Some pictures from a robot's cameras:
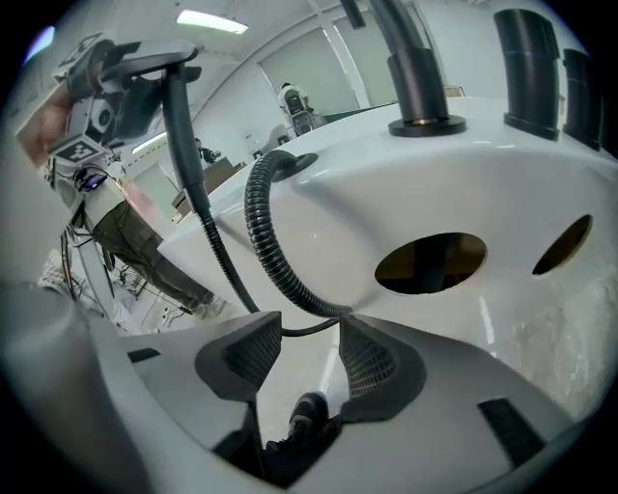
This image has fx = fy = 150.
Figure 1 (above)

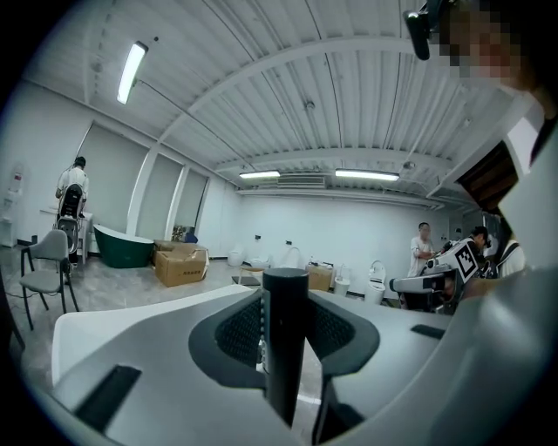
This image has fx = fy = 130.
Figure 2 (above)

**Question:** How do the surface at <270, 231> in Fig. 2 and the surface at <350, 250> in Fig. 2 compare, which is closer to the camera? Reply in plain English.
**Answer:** The surface at <350, 250> in Fig. 2 sits closer.

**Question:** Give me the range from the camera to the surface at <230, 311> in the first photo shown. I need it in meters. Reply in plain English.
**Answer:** It's 0.81m away.

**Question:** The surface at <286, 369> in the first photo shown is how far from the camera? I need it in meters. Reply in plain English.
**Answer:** Around 0.46m.

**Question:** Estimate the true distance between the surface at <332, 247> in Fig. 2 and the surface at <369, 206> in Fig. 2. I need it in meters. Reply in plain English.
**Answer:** That's roughly 1.54m.

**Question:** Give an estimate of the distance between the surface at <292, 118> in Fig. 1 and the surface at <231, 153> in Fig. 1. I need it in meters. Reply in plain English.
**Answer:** About 2.82m.

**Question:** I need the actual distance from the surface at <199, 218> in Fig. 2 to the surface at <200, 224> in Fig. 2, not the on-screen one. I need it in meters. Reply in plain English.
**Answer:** Best guess: 0.19m.

